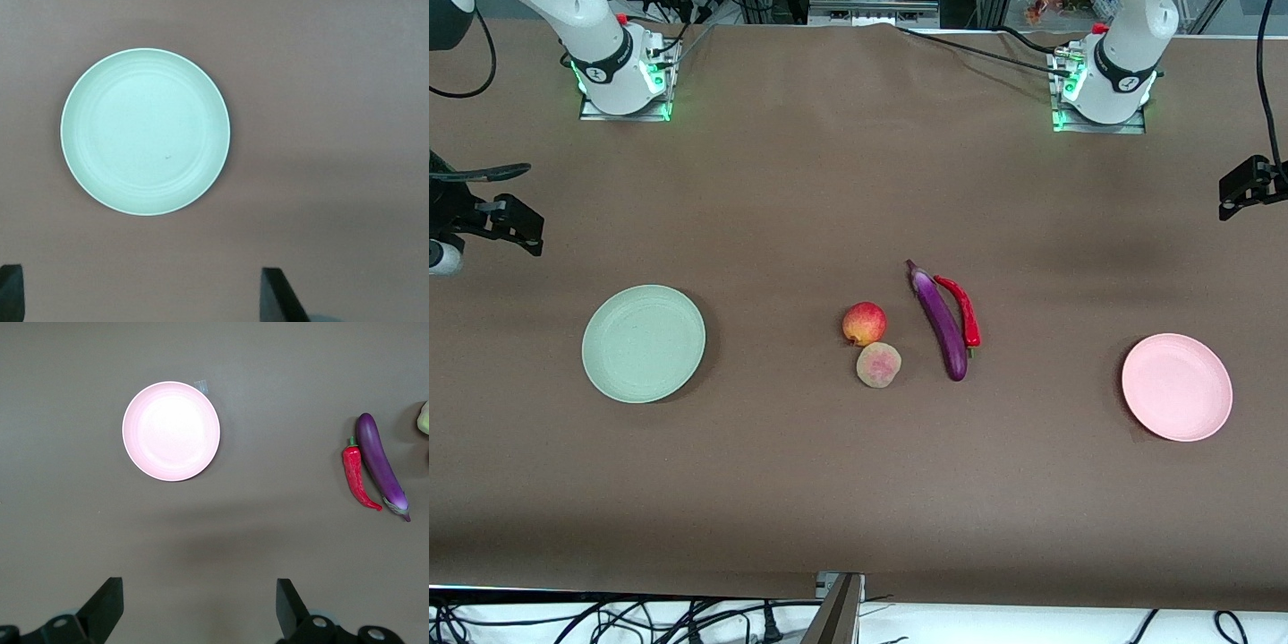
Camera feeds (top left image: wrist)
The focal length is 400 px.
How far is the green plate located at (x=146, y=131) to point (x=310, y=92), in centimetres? 23.5
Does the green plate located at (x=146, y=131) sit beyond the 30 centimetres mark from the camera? yes
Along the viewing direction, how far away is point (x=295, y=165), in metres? 0.590
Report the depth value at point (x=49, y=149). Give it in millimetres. 549
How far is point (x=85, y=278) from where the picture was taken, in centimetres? 59.4
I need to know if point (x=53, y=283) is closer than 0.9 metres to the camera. yes
